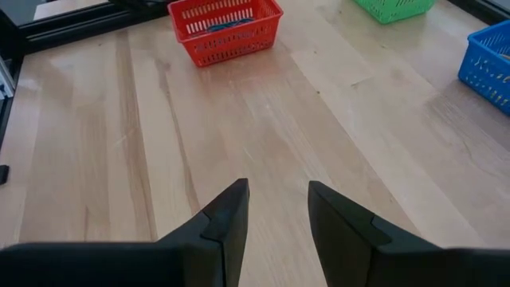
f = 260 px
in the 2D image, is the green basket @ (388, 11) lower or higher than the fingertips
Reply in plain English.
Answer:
The green basket @ (388, 11) is higher in the 2D image.
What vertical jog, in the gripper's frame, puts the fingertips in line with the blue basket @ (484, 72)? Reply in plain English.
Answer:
The up/down offset of the blue basket @ (484, 72) from the tool axis, in the end effector's frame, is 0.029 m up.
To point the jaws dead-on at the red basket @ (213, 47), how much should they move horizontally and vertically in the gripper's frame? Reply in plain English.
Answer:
Depth aside, aligning with the red basket @ (213, 47) needs a move of 0.072 m to the left and 0.056 m up.
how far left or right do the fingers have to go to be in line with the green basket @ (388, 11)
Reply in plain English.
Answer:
The horizontal offset in the image from the tool tip to the green basket @ (388, 11) is 0.192 m to the right.
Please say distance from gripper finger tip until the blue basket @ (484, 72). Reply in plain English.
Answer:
The Euclidean distance from the gripper fingertips to the blue basket @ (484, 72) is 0.332 m.
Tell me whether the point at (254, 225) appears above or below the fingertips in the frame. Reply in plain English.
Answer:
In the frame, the point at (254, 225) is below the fingertips.
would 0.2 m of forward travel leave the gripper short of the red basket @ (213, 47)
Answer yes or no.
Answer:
yes
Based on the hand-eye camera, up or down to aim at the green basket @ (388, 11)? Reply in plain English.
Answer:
Seen from the hand camera, aiming at the green basket @ (388, 11) calls for a shift up.
